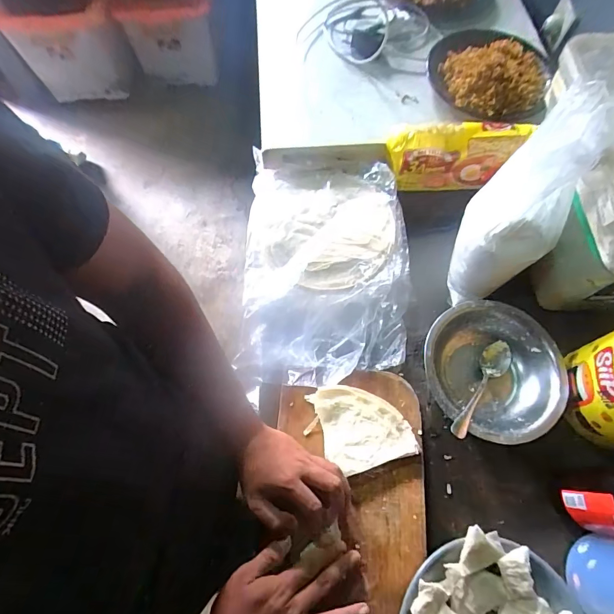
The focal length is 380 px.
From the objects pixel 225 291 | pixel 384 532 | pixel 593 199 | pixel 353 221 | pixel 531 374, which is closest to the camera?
pixel 593 199

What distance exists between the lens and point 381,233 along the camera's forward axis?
60.4 centimetres

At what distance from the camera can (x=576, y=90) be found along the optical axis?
363 millimetres

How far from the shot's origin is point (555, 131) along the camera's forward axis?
1.281 ft

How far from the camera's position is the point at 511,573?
1.432 feet

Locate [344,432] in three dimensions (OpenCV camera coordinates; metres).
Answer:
(0.049, 0.164, 0.501)

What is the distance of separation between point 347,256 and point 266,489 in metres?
0.34

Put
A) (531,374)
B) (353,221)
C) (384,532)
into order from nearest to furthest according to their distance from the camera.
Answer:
(384,532) < (531,374) < (353,221)

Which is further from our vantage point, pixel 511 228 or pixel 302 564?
pixel 511 228

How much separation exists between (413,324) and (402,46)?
0.53 meters

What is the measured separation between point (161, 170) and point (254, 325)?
5.549ft

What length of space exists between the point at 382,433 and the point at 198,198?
1.56 m

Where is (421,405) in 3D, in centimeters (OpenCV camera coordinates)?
(15.9, 13.7, 53.3)

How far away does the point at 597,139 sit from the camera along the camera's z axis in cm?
37.5

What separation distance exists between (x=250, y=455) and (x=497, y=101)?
0.66 metres

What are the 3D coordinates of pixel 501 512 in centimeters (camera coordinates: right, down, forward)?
(24.8, 26.3, 49.0)

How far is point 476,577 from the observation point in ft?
1.44

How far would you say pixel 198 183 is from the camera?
73.53 inches

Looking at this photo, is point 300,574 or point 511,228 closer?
point 300,574

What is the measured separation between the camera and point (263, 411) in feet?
1.72

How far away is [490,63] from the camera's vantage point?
2.072 feet

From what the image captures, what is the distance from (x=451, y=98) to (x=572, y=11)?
0.36m

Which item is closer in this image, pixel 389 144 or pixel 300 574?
pixel 300 574
